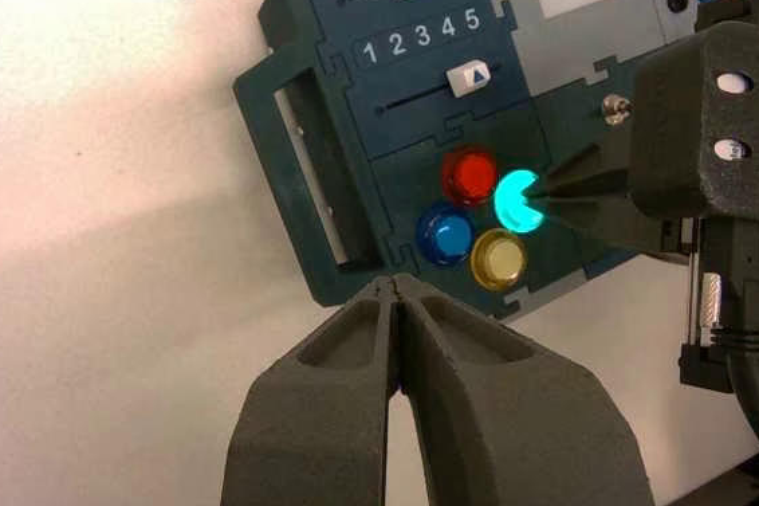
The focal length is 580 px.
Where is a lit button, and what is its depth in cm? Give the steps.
Location: (516, 204)
Edge pixels: (510, 172), (523, 233)
Span in pixels = √((523 − 510)² + (233 − 172)²) = 62 px
Physical span ≈ 3.4 cm
Distance = focal length × physical span ÷ span in pixels = 580 × 3.4 ÷ 62 = 31.8 cm
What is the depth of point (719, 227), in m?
0.144
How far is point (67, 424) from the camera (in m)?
0.322
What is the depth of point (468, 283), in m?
0.306
